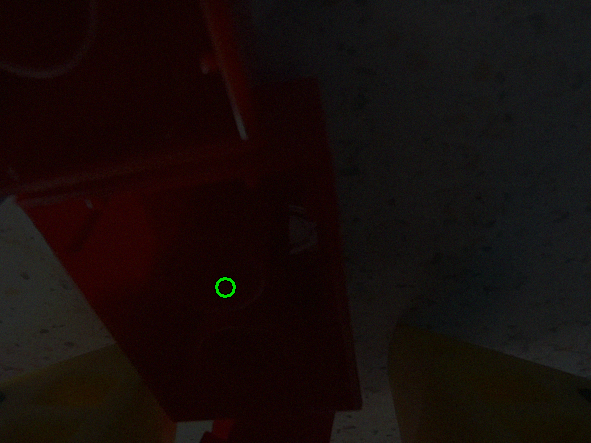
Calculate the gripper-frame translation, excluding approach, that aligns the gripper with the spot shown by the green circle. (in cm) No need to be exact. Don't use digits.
Left one centimetre, up four centimetres.

